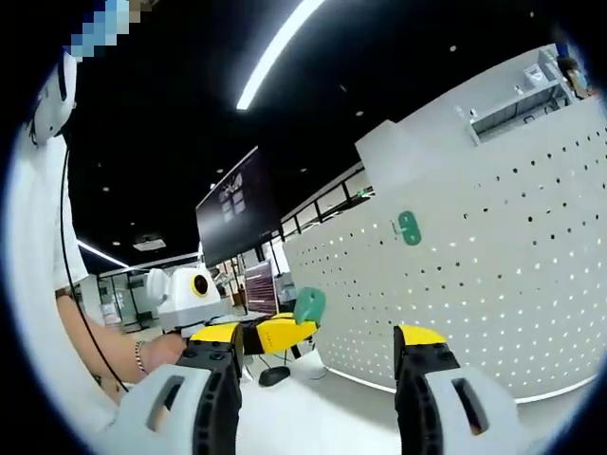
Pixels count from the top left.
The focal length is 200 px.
**Please tell me whether the dark screen at (236, 212) or the plate at (410, 228) is farther from the camera.**
the dark screen

**State how much farther from the camera the spot at pixel (334, 373) is than the spot at pixel (452, 291).**
23.6 cm

**Distance of the spot at pixel (200, 347) from the lens?**
7.0 cm

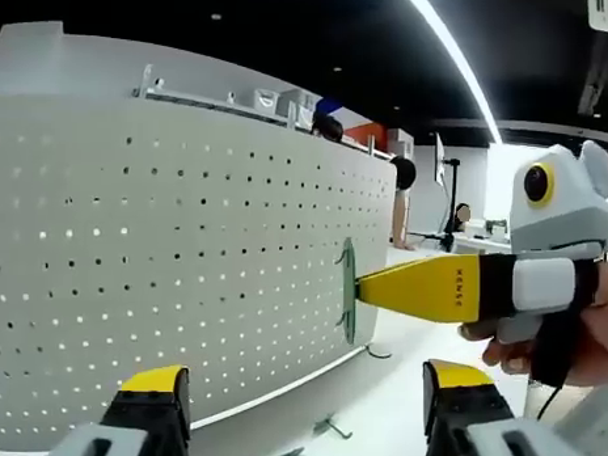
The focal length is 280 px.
**Please tell me whether the spot at pixel (290, 321) or the spot at pixel (395, 285) is farther from the camera.**
the spot at pixel (290, 321)

**State how much farther from the camera the spot at pixel (465, 85) is than the spot at pixel (97, 387).**
284.7 cm

**Distance of the pegboard at (143, 247) from the lens?**
21.7 cm

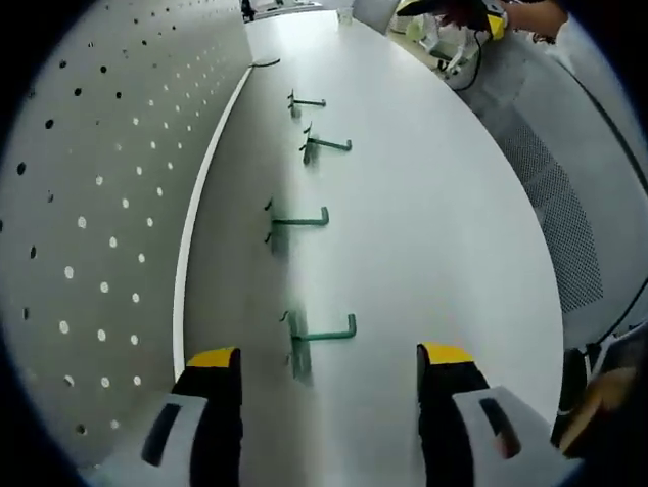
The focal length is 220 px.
**Please tell me whether the spot at pixel (456, 170) or the bench at (437, 233) is farther from the camera.**
the spot at pixel (456, 170)

**State how much farther from the camera the spot at pixel (320, 168) is than the spot at pixel (357, 278).**
3.9 cm

**Distance of the spot at pixel (336, 414) from the lens?**
10.7 cm

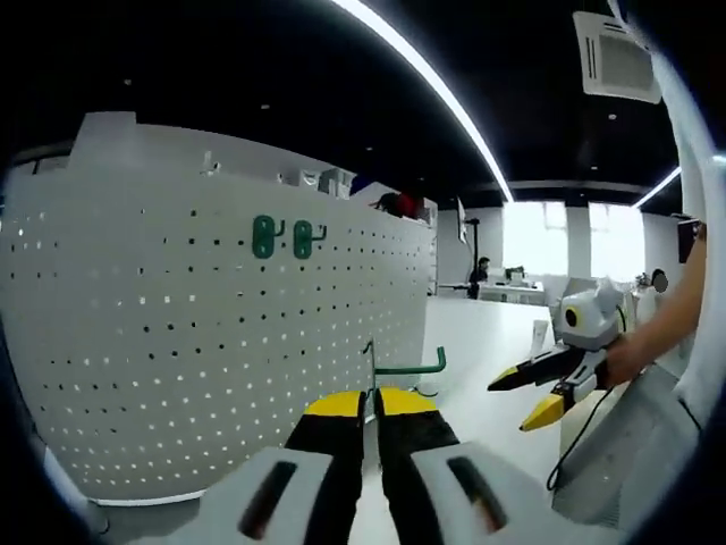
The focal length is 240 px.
**Please tell me whether the white pegboard at (204, 329) or the spot at pixel (469, 426) is farther from the camera.**
the spot at pixel (469, 426)

**State how much farther from the camera the spot at pixel (445, 321) is than the spot at pixel (273, 304).**
92.3 cm

**Distance of the spot at pixel (469, 162) from the lens?**
357.9 cm

